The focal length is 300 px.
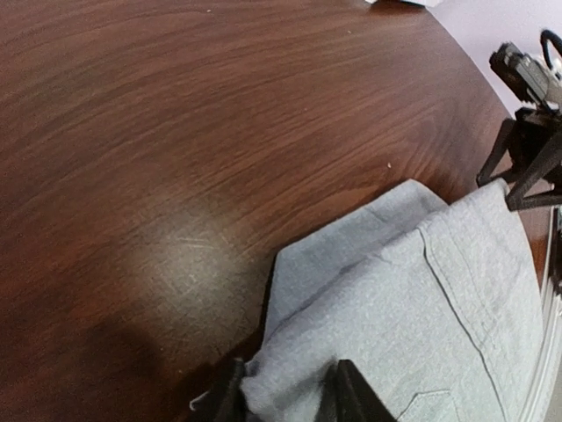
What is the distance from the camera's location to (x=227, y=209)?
150 millimetres

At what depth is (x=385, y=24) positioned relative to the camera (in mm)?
312

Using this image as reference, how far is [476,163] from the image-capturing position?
28.8 cm

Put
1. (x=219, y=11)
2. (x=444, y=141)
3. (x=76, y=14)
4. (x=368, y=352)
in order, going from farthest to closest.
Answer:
1. (x=444, y=141)
2. (x=219, y=11)
3. (x=76, y=14)
4. (x=368, y=352)

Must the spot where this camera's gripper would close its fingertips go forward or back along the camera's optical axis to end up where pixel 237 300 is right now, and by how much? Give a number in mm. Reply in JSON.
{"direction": "forward", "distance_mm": 45}

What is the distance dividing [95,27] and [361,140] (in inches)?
8.41

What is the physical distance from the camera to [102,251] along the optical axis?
0.117 meters

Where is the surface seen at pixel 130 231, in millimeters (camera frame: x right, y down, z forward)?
(-74, 5, 125)

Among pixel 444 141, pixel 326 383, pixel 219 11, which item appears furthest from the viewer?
pixel 444 141

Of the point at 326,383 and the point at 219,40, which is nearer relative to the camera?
the point at 326,383

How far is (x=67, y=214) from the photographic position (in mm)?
114

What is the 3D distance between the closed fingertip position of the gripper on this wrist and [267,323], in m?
0.047

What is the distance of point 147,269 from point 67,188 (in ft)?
0.193

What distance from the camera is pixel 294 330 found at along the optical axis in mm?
103

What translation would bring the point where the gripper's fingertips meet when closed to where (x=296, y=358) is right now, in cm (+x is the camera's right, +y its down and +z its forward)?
(0.2, -0.6, 0.0)

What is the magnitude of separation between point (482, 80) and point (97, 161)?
0.593 metres

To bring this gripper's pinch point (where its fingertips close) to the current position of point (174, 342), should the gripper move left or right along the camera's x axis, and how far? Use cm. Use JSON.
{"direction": "left", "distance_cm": 5.3}

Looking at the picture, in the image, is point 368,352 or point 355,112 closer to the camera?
point 368,352

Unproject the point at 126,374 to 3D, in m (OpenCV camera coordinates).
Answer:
(-0.072, 0.068, 0.105)

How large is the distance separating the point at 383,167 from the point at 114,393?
0.217m

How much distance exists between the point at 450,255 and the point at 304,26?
228mm

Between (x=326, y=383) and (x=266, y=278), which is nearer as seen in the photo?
(x=326, y=383)

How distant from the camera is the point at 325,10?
10.29 inches

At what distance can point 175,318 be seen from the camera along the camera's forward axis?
0.402ft

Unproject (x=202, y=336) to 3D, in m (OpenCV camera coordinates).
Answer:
(-0.040, 0.053, 0.125)

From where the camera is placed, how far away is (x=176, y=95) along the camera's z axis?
0.157 m

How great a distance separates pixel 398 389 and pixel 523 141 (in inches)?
10.24
